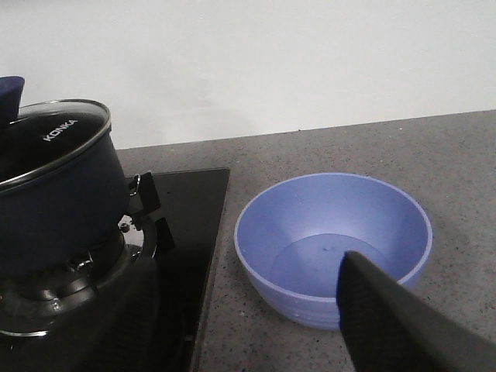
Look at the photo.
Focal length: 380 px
1. Measured directly from the gripper's fingertips, is the blue bowl at (295, 232) more than 20 inches away?
nope
2. Could you check if the blue bowl at (295, 232) is to the left or right of the pot at (64, 190) in this image?
right
